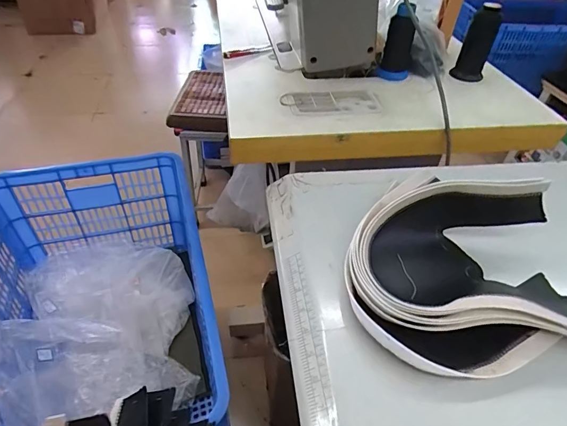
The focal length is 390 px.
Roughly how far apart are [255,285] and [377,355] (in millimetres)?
919

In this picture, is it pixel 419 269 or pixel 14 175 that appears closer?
pixel 419 269

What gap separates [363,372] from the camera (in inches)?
14.21

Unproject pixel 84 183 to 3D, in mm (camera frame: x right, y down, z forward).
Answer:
(-427, -63, 813)

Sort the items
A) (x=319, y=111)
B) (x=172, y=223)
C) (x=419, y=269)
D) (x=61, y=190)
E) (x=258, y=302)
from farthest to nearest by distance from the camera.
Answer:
(x=258, y=302) > (x=172, y=223) > (x=61, y=190) > (x=319, y=111) > (x=419, y=269)

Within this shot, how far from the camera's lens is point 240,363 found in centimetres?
112.2

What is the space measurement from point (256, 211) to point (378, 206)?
0.600m

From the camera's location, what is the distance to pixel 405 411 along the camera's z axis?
1.128 feet

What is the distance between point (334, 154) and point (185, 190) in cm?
44.6

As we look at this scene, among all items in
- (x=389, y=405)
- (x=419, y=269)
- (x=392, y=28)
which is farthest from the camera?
(x=392, y=28)

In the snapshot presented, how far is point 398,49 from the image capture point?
75.1 cm

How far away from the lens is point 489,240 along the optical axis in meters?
0.490

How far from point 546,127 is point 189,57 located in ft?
7.949

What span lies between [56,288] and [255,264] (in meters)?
0.643

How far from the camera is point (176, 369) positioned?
75.7 cm

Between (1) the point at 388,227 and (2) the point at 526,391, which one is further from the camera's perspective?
(1) the point at 388,227

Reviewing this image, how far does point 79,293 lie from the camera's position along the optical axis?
0.826 m

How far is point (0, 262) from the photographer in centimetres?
76.3

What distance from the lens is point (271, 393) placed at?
3.368 ft

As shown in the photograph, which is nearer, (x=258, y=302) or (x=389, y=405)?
(x=389, y=405)

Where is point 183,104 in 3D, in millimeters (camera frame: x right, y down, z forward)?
(-318, -343, 1216)

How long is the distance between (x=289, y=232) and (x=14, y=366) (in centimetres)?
57.8

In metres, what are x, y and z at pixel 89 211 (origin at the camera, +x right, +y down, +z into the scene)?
(-0.443, -0.003, 0.867)
